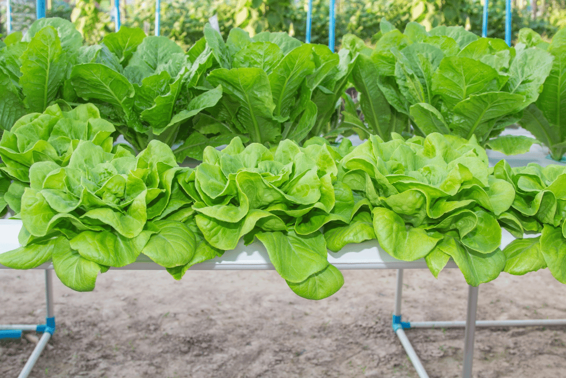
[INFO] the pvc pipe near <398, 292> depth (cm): 359.2
